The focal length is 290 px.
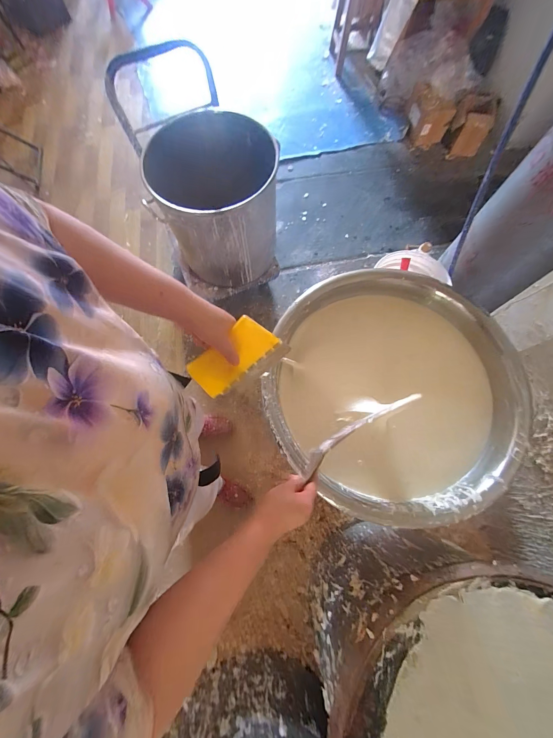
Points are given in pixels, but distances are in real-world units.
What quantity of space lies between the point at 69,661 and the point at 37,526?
9.1 cm

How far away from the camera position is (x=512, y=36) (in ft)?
3.690

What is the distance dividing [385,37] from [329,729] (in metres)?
2.276

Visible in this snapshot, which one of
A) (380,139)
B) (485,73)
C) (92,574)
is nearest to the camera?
(92,574)

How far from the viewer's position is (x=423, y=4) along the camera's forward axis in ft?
3.658

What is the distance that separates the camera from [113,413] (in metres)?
0.235

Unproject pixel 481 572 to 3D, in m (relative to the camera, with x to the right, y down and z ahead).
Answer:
(0.365, 0.363, 0.509)

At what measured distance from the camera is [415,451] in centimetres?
64.6

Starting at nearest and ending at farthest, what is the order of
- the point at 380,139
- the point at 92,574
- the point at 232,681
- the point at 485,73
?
the point at 92,574, the point at 232,681, the point at 485,73, the point at 380,139

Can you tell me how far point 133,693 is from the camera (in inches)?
10.29

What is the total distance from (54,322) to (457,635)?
72.2 cm

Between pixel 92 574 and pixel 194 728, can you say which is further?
pixel 194 728

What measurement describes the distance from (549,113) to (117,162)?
2222 mm

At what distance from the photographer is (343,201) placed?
155.7cm

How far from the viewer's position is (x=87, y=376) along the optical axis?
0.726 ft

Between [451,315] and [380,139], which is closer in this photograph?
[451,315]

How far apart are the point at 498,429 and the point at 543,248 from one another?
58.9 cm

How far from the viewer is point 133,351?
29.6 cm

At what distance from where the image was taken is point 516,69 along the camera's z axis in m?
1.180

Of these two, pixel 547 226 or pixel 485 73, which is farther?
pixel 485 73

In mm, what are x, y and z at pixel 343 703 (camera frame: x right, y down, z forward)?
(108, 540, 462)

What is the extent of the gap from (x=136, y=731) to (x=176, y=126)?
4.743 ft

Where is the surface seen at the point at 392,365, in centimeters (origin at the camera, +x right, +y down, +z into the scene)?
(28.1, -0.9, 69.2)
